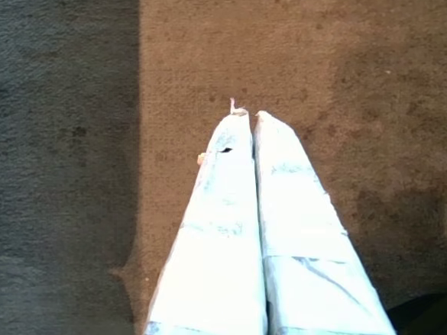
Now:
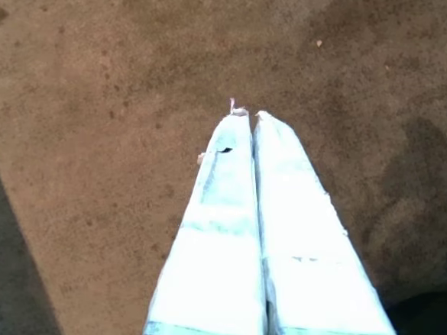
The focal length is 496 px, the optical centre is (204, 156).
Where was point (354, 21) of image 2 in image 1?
out of view
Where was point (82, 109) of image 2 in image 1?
out of view
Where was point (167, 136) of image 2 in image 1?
[323, 39]
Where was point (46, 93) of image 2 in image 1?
out of view
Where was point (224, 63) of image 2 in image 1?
out of view
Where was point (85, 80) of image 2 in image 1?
out of view
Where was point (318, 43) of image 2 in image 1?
out of view
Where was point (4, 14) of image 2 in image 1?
out of view
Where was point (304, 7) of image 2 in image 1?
out of view
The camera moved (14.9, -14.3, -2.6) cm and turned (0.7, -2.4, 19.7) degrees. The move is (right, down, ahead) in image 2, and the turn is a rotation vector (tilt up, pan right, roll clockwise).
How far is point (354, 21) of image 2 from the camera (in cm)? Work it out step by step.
Same point in image 1: out of view, so can't triangulate
Depth ≈ 55.3 cm
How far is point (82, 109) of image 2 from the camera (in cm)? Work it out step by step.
Same point in image 1: out of view, so can't triangulate
Depth ≈ 57.6 cm
